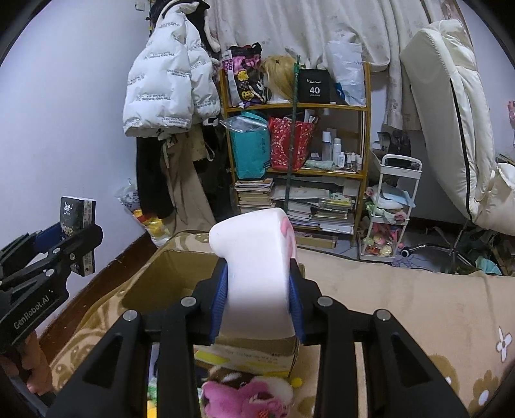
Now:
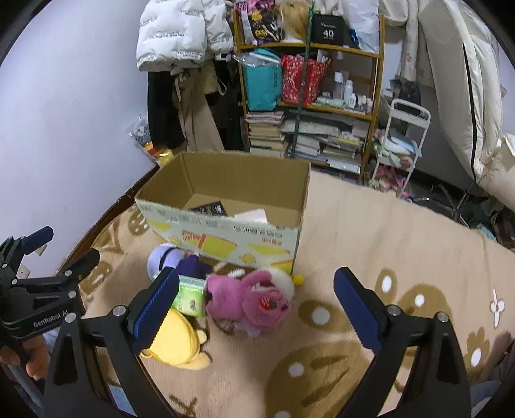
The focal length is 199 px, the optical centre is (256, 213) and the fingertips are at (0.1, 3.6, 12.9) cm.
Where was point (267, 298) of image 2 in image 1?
[265, 412]
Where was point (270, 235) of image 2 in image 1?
[265, 358]
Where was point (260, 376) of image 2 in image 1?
out of view
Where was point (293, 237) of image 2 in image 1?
[288, 360]
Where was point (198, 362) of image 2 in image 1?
out of view
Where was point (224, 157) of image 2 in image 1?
[211, 258]
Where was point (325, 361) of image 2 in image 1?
out of view
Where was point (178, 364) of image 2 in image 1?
out of view
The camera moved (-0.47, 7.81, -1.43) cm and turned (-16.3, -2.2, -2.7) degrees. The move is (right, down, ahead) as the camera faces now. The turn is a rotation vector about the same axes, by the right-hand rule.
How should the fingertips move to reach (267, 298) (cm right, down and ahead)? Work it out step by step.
Match in image 1: (265, 412)
Lens distortion: too large to triangulate
Depth by eye: about 20.5 cm
Right of the camera: about 1.2 cm
Down from the camera: about 9.4 cm
Offset = (right, down, depth) - fingertips = (1.2, 9.4, 20.5) - (0.1, 3.6, 12.9) = (1.1, 5.8, 7.6) cm
Would closing now pinch that exact spot? no
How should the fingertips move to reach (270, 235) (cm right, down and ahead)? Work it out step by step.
Match in image 1: (265, 358)
Lens distortion: too large to triangulate
Depth by eye: about 22.4 cm
Right of the camera = (x - centre x) * depth / focal length = (270 - 256) * 22.4 / 199 = 1.6 cm
Down from the camera = (y - centre y) * depth / focal length = (235 - 213) * 22.4 / 199 = 2.5 cm
Offset = (right, down, depth) - fingertips = (1.6, 2.5, 22.4) - (0.1, 3.6, 12.9) = (1.5, -1.1, 9.5) cm
Would closing now pinch that exact spot? no
